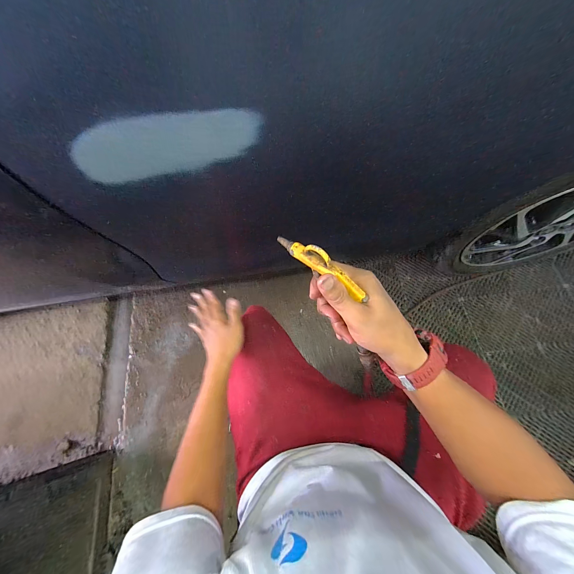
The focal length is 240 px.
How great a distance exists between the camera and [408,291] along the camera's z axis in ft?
3.054

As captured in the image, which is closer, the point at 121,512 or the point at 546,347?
the point at 121,512

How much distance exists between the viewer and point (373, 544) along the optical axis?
0.788 ft

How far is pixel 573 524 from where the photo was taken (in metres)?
0.225

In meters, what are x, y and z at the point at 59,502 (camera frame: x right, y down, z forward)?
(-0.585, 0.554, 0.629)

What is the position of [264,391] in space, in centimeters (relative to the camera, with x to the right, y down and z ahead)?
(-5.0, 23.0, 53.6)

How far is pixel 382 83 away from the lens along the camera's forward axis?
0.663 metres

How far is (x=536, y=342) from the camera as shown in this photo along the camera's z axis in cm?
85.9

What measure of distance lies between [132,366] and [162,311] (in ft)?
0.734

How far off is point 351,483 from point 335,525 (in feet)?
0.359

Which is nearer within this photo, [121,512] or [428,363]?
[428,363]

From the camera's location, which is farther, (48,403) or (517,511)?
(48,403)

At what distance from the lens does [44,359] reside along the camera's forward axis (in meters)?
0.931

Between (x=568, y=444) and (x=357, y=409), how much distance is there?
748 mm

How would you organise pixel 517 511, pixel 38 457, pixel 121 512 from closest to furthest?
pixel 517 511 → pixel 121 512 → pixel 38 457

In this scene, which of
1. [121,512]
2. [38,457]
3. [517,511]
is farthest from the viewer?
[38,457]

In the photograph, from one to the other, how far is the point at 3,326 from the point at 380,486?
1.452 metres

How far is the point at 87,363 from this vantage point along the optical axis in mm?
915

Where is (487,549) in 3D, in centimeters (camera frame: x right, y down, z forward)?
(20.6, 27.0, 25.2)

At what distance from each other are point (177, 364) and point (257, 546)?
2.554 ft

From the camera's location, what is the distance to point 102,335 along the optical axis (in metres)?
0.960

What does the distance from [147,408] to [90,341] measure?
36.4cm

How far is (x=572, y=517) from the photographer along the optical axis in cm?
23.0
